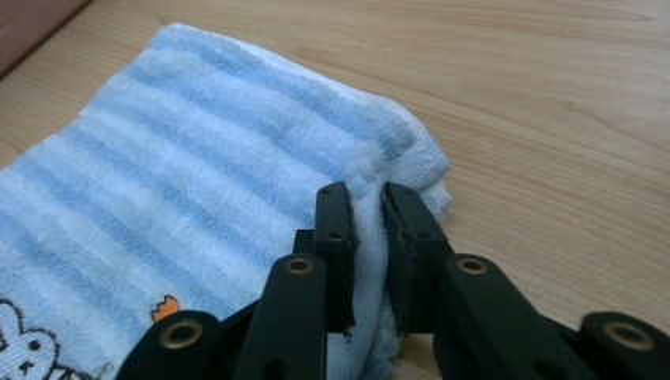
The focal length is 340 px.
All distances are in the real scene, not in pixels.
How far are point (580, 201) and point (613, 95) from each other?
1.94 inches

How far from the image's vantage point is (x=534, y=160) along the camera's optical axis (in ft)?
0.39

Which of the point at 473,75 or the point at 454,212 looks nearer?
the point at 454,212

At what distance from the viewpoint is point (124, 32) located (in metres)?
0.19

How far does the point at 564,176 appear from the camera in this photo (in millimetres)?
115

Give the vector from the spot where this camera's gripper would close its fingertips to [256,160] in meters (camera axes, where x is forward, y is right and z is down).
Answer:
(0.005, -0.035, -0.016)

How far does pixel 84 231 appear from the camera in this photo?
11.0cm

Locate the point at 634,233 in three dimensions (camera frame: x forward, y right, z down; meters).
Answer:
(0.103, 0.091, 0.013)

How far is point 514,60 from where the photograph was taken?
14.2 cm

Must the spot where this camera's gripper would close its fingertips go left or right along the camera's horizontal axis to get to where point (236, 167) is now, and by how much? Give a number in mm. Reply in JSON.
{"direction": "left", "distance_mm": 42}

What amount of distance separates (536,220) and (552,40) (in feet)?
0.28

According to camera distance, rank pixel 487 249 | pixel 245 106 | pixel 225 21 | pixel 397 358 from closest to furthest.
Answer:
pixel 397 358 → pixel 487 249 → pixel 245 106 → pixel 225 21

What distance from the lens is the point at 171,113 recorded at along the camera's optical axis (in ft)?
0.43

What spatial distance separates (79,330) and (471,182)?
0.13 metres

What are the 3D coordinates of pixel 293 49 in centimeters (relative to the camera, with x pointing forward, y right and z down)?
(16.3, -2.0, -6.6)

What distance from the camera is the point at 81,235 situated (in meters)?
0.11

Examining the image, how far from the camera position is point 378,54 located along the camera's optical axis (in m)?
0.15

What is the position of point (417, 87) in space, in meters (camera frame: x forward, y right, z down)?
(0.142, 0.034, -0.042)

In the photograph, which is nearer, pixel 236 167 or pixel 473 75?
pixel 236 167

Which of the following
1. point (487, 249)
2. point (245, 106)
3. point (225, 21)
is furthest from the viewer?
point (225, 21)

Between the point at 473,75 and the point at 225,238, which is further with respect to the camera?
the point at 473,75

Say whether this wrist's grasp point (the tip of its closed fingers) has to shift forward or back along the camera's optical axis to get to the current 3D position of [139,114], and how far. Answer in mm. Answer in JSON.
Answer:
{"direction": "forward", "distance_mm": 20}

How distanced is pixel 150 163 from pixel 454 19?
0.471 feet

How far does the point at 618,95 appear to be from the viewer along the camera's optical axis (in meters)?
0.13

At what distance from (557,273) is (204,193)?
0.11m

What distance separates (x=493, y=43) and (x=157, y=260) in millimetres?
156

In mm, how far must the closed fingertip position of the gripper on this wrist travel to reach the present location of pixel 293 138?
34
